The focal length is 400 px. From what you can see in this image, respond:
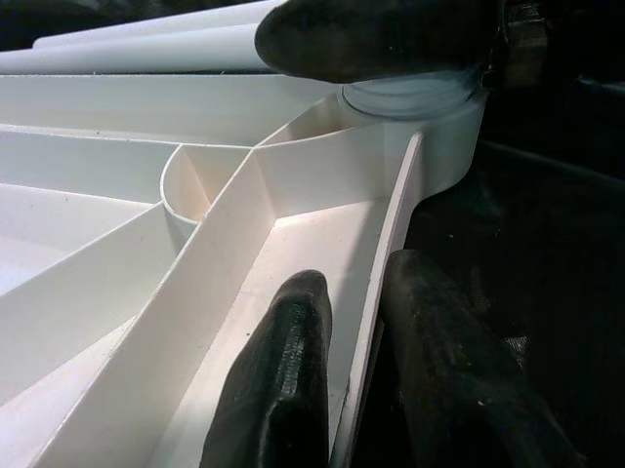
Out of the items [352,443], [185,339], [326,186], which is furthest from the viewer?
[326,186]

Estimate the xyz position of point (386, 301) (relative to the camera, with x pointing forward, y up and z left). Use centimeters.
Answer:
(8.6, -1.4, -1.5)

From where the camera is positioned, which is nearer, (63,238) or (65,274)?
(65,274)

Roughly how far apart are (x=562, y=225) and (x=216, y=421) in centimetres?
11.9

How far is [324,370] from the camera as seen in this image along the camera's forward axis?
0.069 m

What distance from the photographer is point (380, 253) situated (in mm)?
95

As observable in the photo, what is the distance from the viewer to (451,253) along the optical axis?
127 millimetres

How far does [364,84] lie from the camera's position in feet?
0.454

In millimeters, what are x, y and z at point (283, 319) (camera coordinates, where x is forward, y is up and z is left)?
(72, -15, 6)

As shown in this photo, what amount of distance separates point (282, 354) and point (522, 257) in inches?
3.48

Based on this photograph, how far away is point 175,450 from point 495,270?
10.2cm

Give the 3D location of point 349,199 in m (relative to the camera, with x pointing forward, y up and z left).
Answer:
(0.158, 0.014, -0.013)

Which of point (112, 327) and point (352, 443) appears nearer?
point (352, 443)

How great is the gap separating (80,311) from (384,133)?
0.120 m

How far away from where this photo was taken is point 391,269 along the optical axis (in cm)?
9.0

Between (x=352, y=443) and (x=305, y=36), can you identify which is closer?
(x=352, y=443)

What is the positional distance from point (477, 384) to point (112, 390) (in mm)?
78

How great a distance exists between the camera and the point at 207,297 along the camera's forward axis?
0.123 meters

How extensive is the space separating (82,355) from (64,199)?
0.334 feet

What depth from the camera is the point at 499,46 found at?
0.113 metres

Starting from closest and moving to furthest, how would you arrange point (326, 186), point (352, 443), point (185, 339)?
1. point (352, 443)
2. point (185, 339)
3. point (326, 186)

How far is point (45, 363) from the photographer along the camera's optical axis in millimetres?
128

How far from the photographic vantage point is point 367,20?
0.353ft
